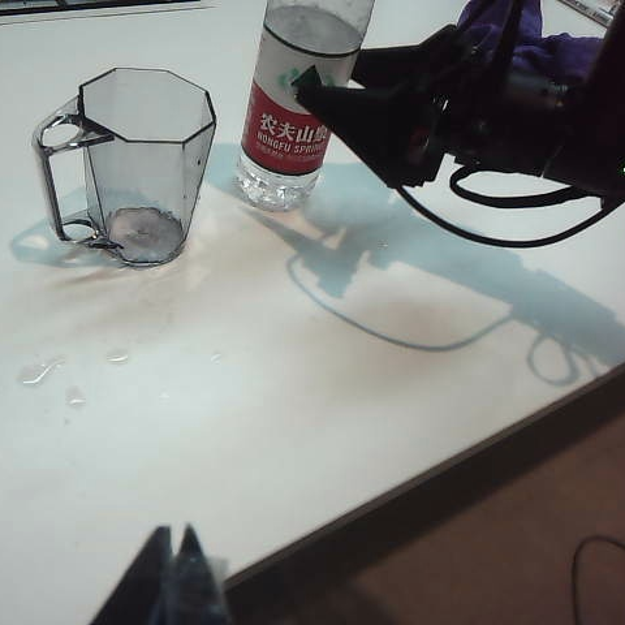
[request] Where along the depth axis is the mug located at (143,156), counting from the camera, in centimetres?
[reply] 33.2 centimetres.
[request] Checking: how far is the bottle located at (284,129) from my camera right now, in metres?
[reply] 0.410 metres.
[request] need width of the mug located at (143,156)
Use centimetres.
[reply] 10.0 centimetres.
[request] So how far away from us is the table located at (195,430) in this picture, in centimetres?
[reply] 33.1 centimetres.
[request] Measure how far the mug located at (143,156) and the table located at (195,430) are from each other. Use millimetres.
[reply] 156 millimetres.
